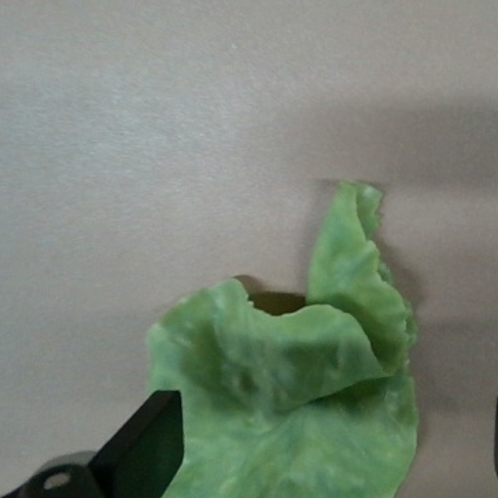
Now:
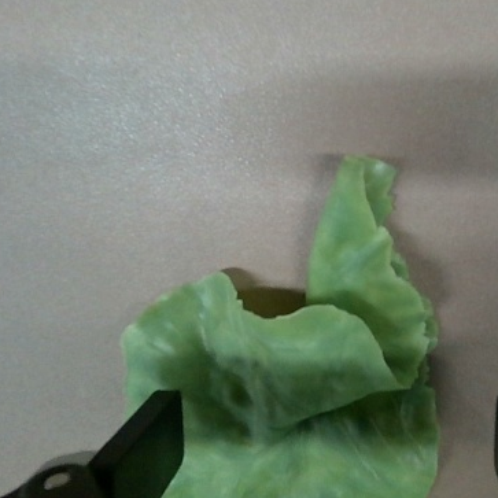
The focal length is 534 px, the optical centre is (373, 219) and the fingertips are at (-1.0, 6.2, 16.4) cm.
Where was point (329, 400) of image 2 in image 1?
[326, 386]
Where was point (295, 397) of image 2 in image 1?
[297, 383]
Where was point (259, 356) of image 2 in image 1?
[266, 349]
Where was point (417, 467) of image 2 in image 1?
[399, 445]
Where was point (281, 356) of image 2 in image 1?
[285, 348]
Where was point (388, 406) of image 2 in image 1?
[375, 392]
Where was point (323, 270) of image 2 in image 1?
[320, 277]
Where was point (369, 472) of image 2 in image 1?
[358, 451]
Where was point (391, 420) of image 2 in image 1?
[377, 404]
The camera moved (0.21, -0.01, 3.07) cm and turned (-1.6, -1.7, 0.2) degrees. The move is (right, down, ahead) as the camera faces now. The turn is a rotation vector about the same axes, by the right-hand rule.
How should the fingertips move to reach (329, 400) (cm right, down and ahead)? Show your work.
In image 1: (326, 386)
Lens distortion: small
With the camera's turn undone = (326, 386) rotated by (1.6, 1.7, -0.2) degrees = (343, 370)
Parallax in y = 370 - 400 = -30 px
Pixels from centre = 370 - 219 = 151 px
Depth = (focal length * move down - pixels from centre * move ahead) / parallax = (534 * (-0.01) - 151 * 3.07) / (-30) = (-5.34 - 463.57) / (-30) = -468.91 / (-30) = 15.6 cm
Right of the camera = (x - centre x) * depth / focal length = (329 - 373) * 15.6 / 534 = -1.3 cm
Down from the camera = (y - centre y) * depth / focal length = (400 - 219) * 15.6 / 534 = 5.3 cm
Offset = (right, down, depth) - fingertips = (-1.3, 5.3, 15.6) - (-1.0, 6.2, 16.4) = (-0.3, -0.9, -0.8) cm
If I closed now, would that point be between the fingertips? maybe
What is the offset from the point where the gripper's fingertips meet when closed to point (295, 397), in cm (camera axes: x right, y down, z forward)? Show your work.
In image 1: (297, 383)
Lens distortion: small
With the camera's turn undone = (297, 383) rotated by (1.6, 1.7, -0.2) degrees = (314, 366)
Parallax in y = 366 - 397 = -31 px
Pixels from centre = 366 - 219 = 147 px
Depth = (focal length * move down - pixels from centre * move ahead) / parallax = (534 * (-0.01) - 147 * 3.07) / (-31) = (-5.34 - 451.29) / (-31) = -456.63 / (-31) = 14.7 cm
Right of the camera = (x - centre x) * depth / focal length = (295 - 373) * 14.7 / 534 = -2.1 cm
Down from the camera = (y - centre y) * depth / focal length = (397 - 219) * 14.7 / 534 = 4.9 cm
Offset = (right, down, depth) - fingertips = (-2.1, 4.9, 14.7) - (-1.0, 6.2, 16.4) = (-1.1, -1.3, -1.7) cm
If I closed now, would that point be between the fingertips? maybe
